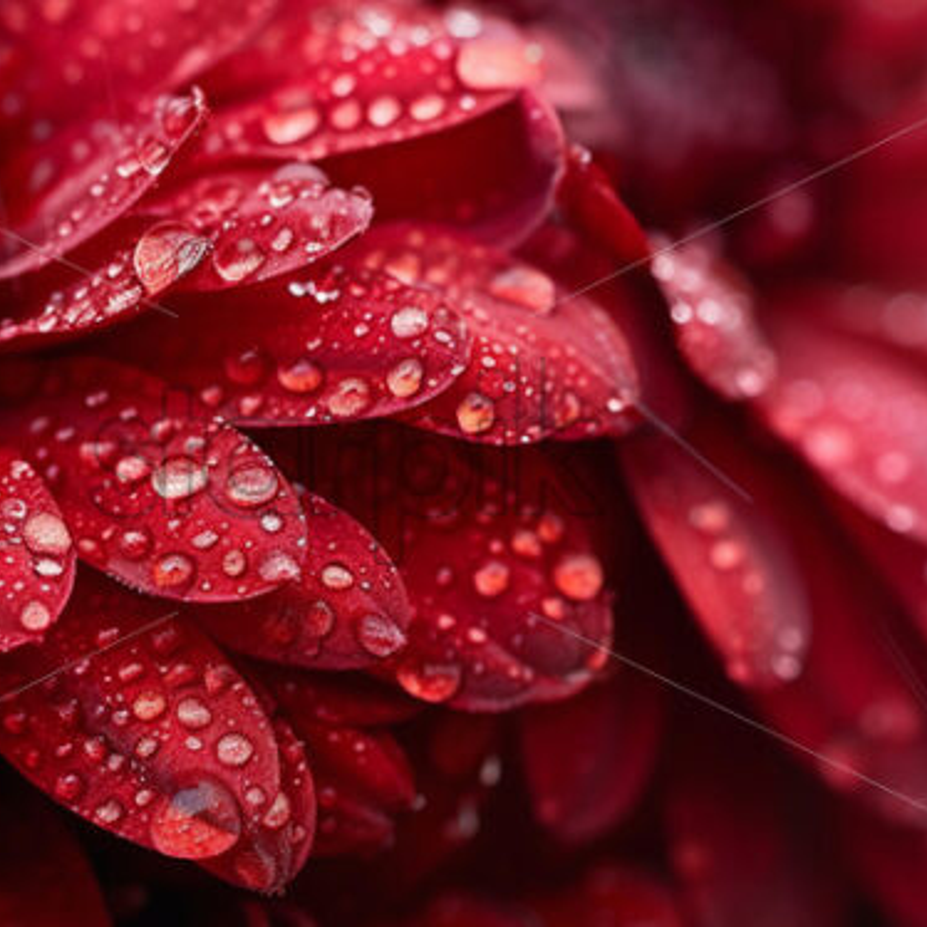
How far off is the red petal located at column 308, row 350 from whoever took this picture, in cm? 10.2 centimetres.
